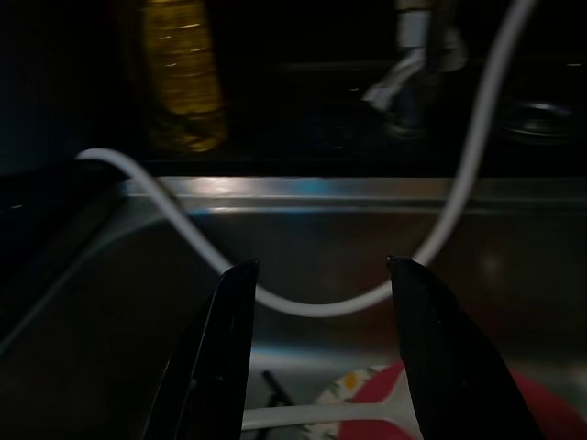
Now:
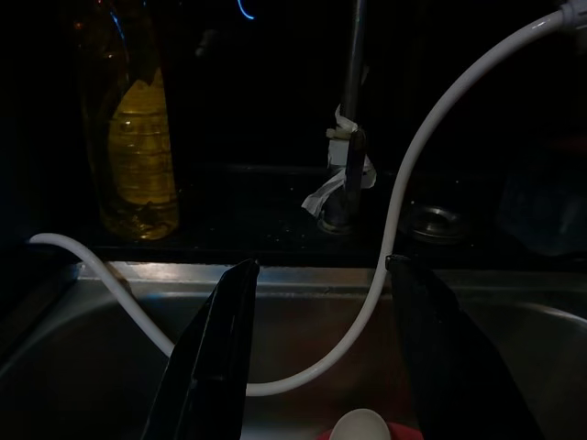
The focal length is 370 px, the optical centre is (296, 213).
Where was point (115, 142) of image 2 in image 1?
[150, 42]
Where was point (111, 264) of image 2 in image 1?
[161, 179]
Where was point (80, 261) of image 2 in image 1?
[129, 178]
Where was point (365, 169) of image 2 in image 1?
[449, 46]
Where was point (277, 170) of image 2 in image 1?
[336, 66]
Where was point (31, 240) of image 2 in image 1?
[80, 156]
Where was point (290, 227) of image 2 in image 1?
[352, 134]
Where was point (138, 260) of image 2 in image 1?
[187, 175]
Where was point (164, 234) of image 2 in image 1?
[213, 145]
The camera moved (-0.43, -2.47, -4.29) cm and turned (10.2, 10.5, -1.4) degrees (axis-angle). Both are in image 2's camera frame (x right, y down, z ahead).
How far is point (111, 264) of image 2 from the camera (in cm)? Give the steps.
Same point in image 1: (161, 179)
Lens distortion: small
Corrected for the turn = (161, 179) rotated by (-10.2, -10.5, 1.4) degrees = (78, 241)
Disparity in x = 78 - 111 = -33 px
Pixels from centre = 78 - 296 = -218 px
Depth = (focal length * move right - pixels from centre * move ahead) / disparity = (370 * (-0.43) - (-218) * (-4.29)) / (-33) = (-159.1 - 935.22) / (-33) = -1094.32 / (-33) = 33.2 cm
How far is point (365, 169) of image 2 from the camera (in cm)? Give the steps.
Same point in image 1: (449, 46)
Lens distortion: small
Corrected for the turn = (449, 46) rotated by (-10.2, -10.5, 1.4) degrees = (371, 129)
Disparity in y = 129 - 169 = -40 px
Pixels from centre = 129 - 213 = -84 px
Depth = (focal length * move down - pixels from centre * move ahead) / disparity = (370 * (-2.47) - (-84) * (-4.29)) / (-40) = (-913.9 - 360.36) / (-40) = -1274.26 / (-40) = 31.9 cm
